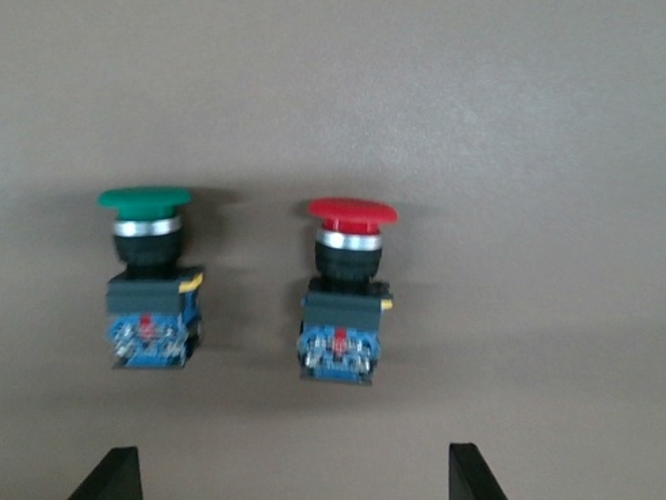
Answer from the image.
Once the photo is flipped left to right, which side of the frame holds the green button seen at column 149, row 277, left or right?
Answer:
right
In a sideways sweep starting at the far right edge of the camera view, does the gripper line up with the green button seen at column 149, row 277 before or after its current spot?
Answer:
after
